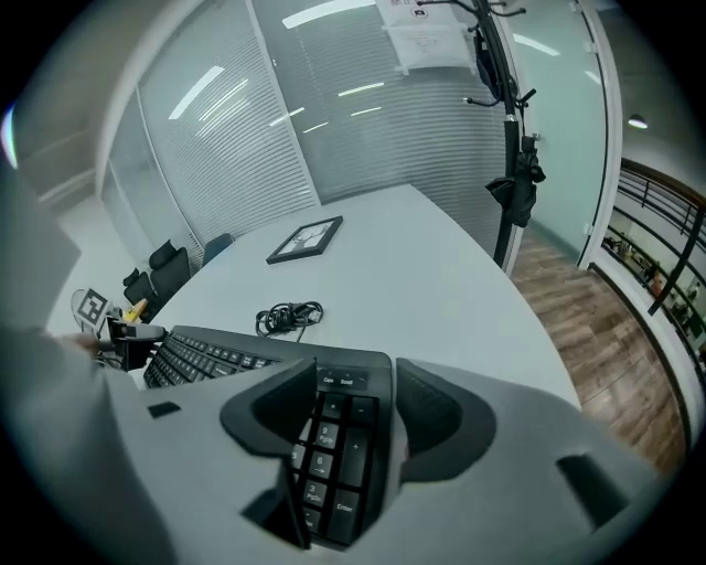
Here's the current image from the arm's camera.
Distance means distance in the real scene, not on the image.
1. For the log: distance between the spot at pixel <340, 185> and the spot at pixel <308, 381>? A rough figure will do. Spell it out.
eighty-two centimetres
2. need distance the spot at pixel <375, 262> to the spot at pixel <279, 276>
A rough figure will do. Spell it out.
nineteen centimetres
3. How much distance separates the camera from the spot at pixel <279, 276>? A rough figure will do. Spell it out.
thirty-one centimetres
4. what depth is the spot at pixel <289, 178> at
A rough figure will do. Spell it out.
seventy-three centimetres
